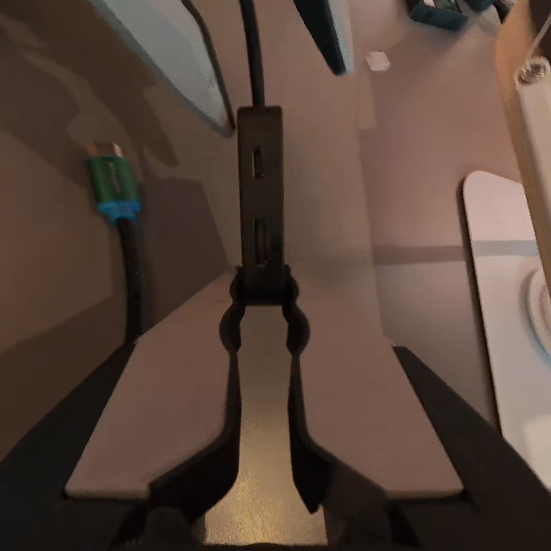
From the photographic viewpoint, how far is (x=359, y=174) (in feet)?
0.883

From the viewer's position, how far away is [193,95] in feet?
0.383

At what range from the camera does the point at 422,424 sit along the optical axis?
0.242ft

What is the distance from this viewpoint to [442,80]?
348 millimetres

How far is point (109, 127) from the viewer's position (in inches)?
8.09

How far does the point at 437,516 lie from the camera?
0.059 metres

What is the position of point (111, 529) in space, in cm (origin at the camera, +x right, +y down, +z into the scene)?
(-2.4, 3.8, 5.5)

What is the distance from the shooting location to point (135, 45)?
4.49 inches

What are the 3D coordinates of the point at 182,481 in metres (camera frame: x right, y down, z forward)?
(-0.016, 0.035, 0.063)

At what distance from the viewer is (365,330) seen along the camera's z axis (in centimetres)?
10.0
